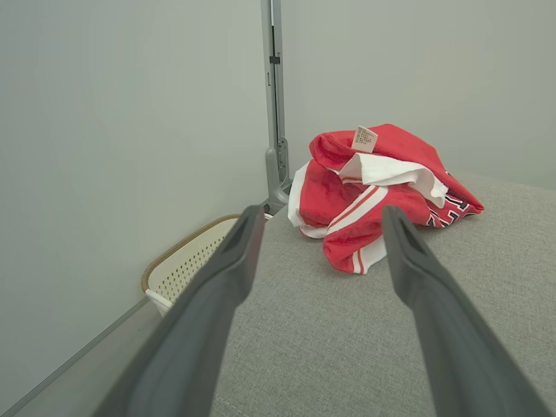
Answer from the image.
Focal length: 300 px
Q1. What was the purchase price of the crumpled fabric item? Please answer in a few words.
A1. Cannot be determined from the photo.

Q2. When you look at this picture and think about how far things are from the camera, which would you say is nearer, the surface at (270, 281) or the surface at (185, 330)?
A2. The surface at (185, 330)

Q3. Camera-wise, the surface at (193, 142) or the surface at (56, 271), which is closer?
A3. The surface at (56, 271)

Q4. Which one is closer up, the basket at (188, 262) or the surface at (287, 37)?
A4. The basket at (188, 262)

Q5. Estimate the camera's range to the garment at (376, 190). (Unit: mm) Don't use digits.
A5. Two hundred eighty millimetres

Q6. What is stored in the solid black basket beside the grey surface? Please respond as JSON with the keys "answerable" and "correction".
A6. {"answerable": false, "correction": "The basket is not solid black; it is cream-coloured with perforations."}

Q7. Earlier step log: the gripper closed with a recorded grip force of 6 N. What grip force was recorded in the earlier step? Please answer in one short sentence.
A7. The recorded grip force was 6 N.

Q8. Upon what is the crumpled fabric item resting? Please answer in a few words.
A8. On the grey textured surface.

